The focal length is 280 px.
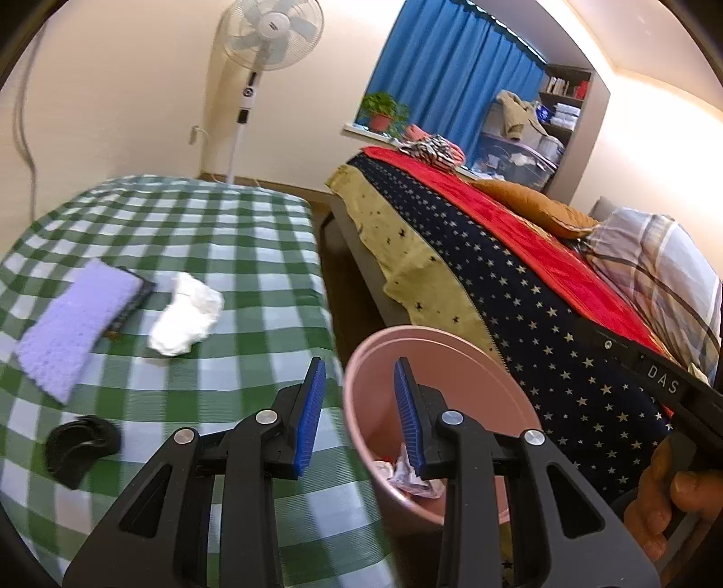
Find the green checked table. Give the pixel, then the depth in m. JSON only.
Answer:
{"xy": [204, 226], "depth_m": 0.342}

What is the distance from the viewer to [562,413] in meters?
0.242

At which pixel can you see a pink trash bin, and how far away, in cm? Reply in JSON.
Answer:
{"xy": [457, 376], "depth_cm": 35.6}

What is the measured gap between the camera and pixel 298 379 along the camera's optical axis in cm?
20.2

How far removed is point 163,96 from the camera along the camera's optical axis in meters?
0.498

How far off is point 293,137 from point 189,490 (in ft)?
5.132

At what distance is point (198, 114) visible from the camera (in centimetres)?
88.0

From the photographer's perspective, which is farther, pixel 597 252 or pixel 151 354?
pixel 597 252

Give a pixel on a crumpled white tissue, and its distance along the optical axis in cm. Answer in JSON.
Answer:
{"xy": [185, 315], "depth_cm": 19.9}

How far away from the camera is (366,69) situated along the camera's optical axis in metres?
1.134

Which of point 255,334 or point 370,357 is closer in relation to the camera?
point 255,334

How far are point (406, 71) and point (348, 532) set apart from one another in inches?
97.00

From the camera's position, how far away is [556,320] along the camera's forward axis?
277 millimetres

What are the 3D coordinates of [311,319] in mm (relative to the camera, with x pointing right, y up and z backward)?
(-47, -22, -260)

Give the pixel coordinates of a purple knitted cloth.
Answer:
(75,321)

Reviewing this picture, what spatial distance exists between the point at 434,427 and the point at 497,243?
379 millimetres

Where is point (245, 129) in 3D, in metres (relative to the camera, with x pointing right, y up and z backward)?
(-0.599, 0.858, -1.163)

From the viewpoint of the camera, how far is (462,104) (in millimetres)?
1868

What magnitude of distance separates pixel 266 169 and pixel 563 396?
1.563m

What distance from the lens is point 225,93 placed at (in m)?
1.012
